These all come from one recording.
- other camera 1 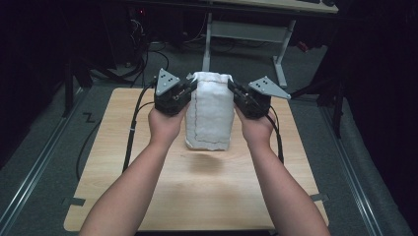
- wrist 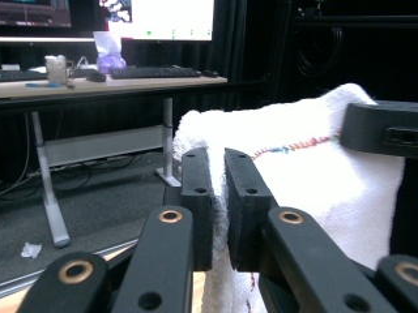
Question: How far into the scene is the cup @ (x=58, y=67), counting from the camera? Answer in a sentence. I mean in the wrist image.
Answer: I'd say 3.4 ft.

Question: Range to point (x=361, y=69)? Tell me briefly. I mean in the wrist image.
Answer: Close to 4.0 ft.

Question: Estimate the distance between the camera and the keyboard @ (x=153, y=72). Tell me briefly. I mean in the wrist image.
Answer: Approximately 4.4 ft.

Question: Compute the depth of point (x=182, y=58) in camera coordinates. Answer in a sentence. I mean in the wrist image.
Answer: It's about 7.1 ft away.

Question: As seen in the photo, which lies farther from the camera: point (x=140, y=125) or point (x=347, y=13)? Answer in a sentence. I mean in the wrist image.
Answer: The farther one is point (x=140, y=125).

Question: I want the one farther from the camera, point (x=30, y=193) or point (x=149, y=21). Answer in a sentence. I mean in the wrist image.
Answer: Point (x=30, y=193) is the farther one.

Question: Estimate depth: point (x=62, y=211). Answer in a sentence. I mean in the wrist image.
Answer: It's about 5.1 ft away.

